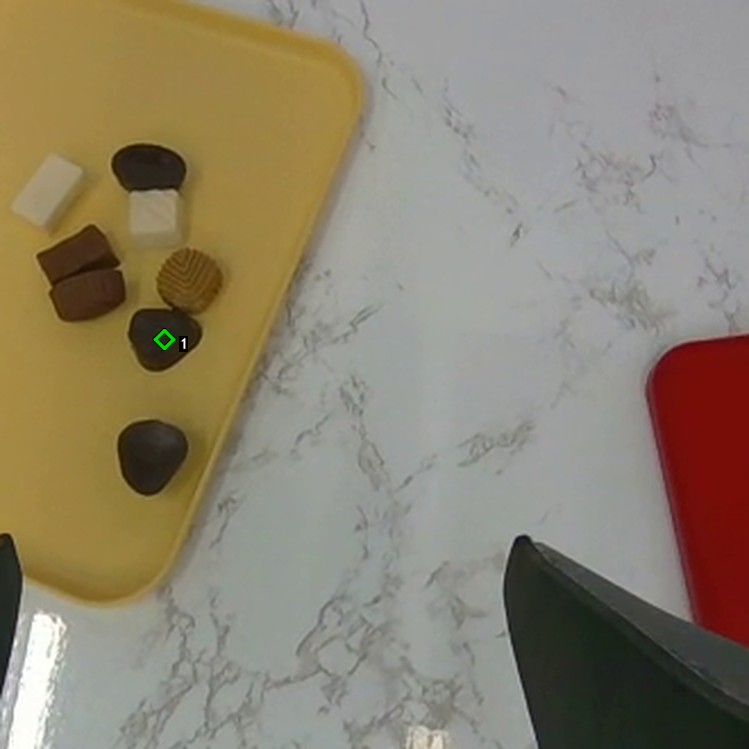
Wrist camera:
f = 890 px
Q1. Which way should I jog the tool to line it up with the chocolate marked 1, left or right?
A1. left

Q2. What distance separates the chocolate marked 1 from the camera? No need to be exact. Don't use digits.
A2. forty-one centimetres

